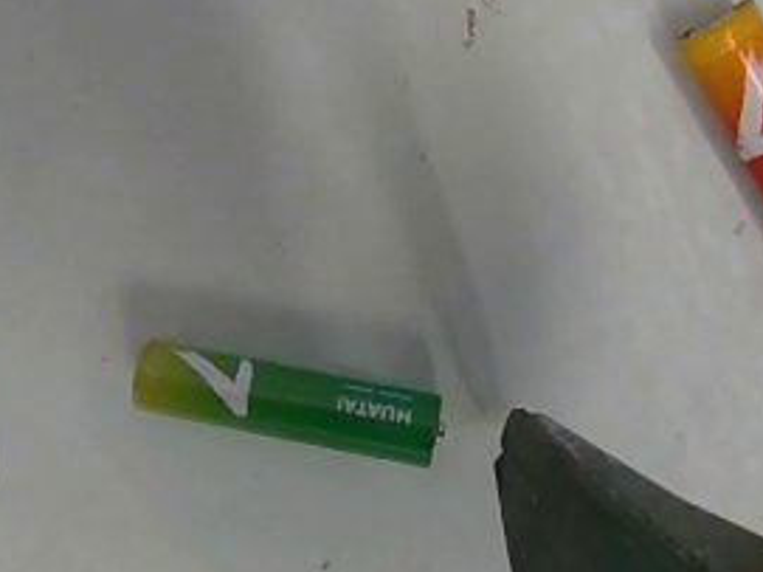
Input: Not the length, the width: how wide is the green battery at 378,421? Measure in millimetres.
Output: 10 mm
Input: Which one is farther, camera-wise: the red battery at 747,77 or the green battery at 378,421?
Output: The green battery
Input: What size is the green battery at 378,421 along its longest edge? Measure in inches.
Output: 1.7 in
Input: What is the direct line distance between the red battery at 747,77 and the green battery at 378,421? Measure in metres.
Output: 0.063 m
